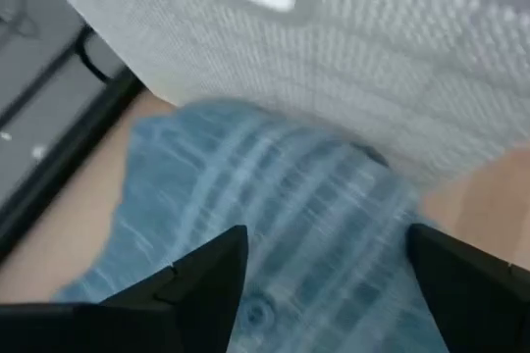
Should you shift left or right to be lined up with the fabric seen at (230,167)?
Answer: left
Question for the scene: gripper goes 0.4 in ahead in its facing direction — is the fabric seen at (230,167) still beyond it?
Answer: yes
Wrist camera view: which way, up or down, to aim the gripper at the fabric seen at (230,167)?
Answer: up
